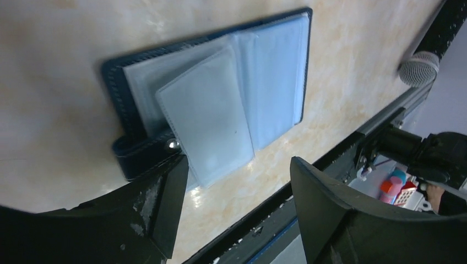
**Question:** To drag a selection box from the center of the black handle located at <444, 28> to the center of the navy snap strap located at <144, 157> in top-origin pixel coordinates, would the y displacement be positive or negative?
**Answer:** positive

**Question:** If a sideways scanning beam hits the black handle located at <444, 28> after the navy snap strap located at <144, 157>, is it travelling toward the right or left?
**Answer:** right

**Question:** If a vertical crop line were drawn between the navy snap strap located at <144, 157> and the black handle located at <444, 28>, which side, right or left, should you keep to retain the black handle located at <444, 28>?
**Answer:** right

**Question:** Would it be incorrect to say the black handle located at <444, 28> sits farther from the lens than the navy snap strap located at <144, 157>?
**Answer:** no

